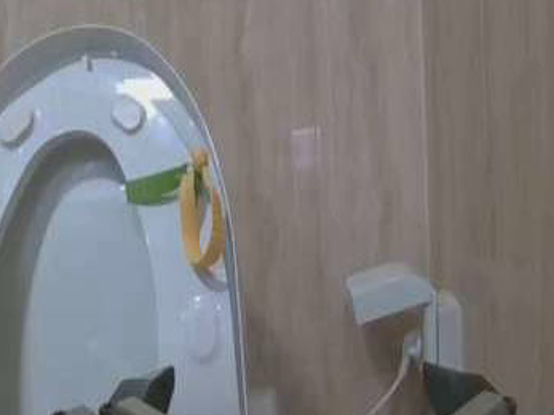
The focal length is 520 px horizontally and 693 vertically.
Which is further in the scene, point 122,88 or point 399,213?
point 399,213

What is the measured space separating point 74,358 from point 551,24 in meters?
0.574

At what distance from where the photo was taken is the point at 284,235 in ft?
2.908

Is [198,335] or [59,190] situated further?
[59,190]

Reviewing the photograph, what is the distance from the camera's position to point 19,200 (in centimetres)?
61.1

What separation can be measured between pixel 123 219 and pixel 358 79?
448 millimetres

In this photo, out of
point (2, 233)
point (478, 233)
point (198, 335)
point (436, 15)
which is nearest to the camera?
point (198, 335)

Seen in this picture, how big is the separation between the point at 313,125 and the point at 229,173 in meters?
0.156

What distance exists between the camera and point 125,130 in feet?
1.939

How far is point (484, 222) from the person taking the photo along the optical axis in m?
0.656

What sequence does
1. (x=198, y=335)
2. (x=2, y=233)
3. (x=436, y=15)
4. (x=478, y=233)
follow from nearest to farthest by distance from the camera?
(x=198, y=335)
(x=2, y=233)
(x=478, y=233)
(x=436, y=15)

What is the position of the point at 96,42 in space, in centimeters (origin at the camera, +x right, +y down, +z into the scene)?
(-22.6, -15.5, 65.6)

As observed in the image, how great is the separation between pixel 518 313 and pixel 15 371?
1.911 ft

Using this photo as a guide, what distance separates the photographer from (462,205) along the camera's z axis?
2.376ft

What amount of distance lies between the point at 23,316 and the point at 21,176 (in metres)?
0.124

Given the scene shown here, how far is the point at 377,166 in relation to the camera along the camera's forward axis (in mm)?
879

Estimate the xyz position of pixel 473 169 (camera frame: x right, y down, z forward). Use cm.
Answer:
(25.8, -3.7, 68.1)

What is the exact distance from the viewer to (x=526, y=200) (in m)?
0.553

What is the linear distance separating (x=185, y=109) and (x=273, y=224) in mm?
324

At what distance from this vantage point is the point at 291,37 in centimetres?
88.6

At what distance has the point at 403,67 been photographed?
87.7 cm

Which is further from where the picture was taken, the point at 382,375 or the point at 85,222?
the point at 382,375

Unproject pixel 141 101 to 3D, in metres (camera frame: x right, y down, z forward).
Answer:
(-0.155, -0.091, 0.600)
